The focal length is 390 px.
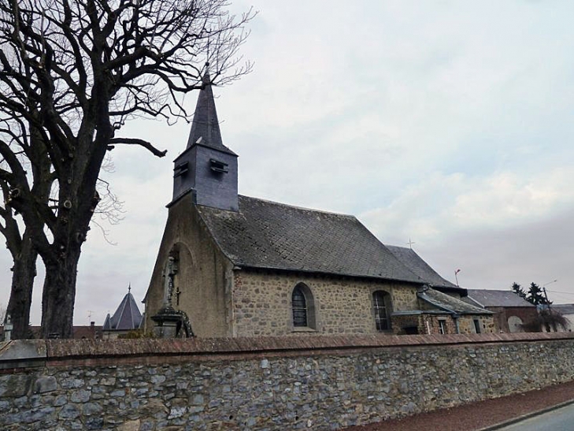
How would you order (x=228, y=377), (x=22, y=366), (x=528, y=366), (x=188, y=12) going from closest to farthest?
1. (x=22, y=366)
2. (x=228, y=377)
3. (x=188, y=12)
4. (x=528, y=366)

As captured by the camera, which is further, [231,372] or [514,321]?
[514,321]

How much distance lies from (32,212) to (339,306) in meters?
11.5

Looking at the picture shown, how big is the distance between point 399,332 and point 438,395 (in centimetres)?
804

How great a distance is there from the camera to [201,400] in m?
5.97

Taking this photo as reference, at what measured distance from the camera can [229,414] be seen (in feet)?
20.3

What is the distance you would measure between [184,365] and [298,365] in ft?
7.42

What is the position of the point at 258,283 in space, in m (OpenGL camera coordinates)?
(-1.00, -2.38, -13.80)

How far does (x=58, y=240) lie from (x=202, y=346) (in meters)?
3.55

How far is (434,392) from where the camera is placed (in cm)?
930

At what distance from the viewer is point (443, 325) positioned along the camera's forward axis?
56.8 feet

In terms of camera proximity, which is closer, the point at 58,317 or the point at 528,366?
the point at 58,317

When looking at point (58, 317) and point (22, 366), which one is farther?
point (58, 317)

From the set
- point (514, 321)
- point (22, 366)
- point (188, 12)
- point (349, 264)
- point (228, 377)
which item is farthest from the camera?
point (514, 321)

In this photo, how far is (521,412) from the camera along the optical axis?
9.08 metres

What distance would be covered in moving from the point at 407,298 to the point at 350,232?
14.8ft

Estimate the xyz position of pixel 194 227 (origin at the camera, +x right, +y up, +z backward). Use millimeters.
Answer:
(-3746, -480, -15832)

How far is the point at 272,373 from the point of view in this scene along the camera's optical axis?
6.89 m

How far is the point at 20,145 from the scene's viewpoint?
31.6 ft

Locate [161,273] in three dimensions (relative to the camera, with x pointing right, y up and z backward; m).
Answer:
(-5.71, -2.61, -17.81)

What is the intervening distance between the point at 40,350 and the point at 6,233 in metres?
6.81

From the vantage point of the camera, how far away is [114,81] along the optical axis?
28.2ft

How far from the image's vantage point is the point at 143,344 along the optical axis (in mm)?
5646
